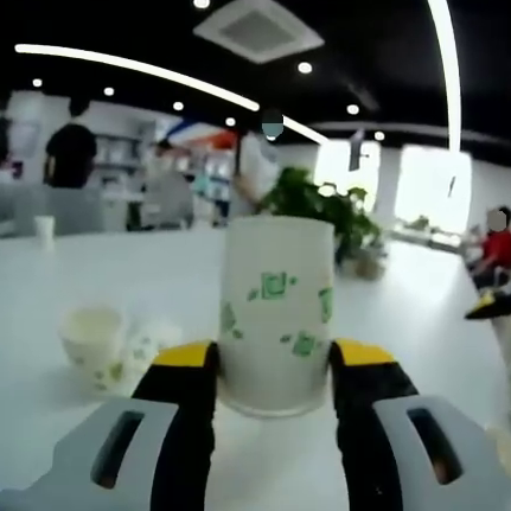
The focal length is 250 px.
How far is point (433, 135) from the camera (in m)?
4.12
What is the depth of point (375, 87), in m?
3.06
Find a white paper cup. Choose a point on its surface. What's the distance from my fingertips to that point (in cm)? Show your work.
Where the fingertips would meet: pixel (262, 332), depth ≈ 12.4 cm
White paper cup: pixel (278, 285), depth ≈ 9.5 cm
Ahead = object depth - fingertip depth = 9.5 - 12.4 = -2.9 cm
Right of the fingertips ≈ 0.7 cm
Down from the fingertips ≈ -3.1 cm
Distance = √(ahead² + right² + down²) = √((-2.9)² + 0.7² + (-3.1)²) = 4.3 cm
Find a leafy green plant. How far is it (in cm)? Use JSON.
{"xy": [295, 196], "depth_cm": 68.6}
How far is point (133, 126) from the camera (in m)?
4.18
